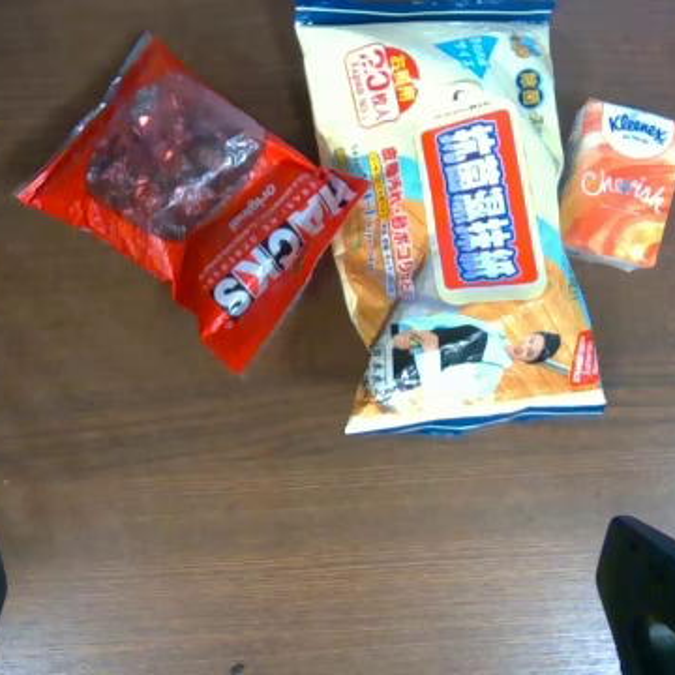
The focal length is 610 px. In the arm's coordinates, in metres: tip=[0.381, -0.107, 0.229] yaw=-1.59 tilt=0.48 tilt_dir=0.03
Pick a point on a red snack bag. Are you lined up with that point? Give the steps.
Red snack bag: pixel (173, 177)
Where the gripper would land: (312, 411)
Gap right in the picture ≈ -0.070 m
Gap up in the picture ≈ 0.117 m
Picture right, in the arm's axes = (cos(yaw), sin(yaw)) = (cos(-1.59), sin(-1.59)) = (-0.019, -1.000)
Picture up, in the arm's axes = (-sin(yaw), cos(yaw)) = (1.000, -0.019)
Move = gap right · picture right + gap up · picture up = -0.070 · (-0.019, -1.000) + 0.117 · (1.000, -0.019) = (0.118, 0.068) m
Goal = tip + move = (0.381, -0.107) + (0.118, 0.068) = (0.499, -0.039) m
Distance to move = √(0.118² + 0.068²) = 0.136 m
Lined up (within 0.02 m)? 0.136 ≥ 0.02, so no
